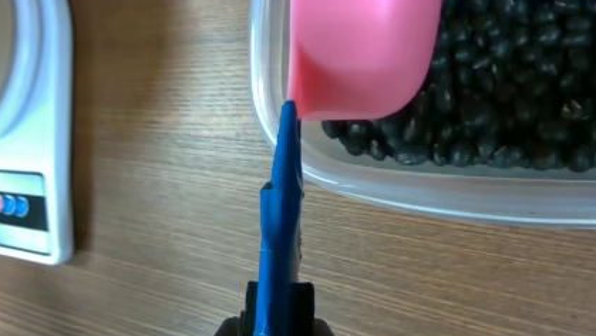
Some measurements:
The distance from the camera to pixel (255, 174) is 248mm.
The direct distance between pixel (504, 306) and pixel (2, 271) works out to 345mm.
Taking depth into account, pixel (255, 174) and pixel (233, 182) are 14mm apart.
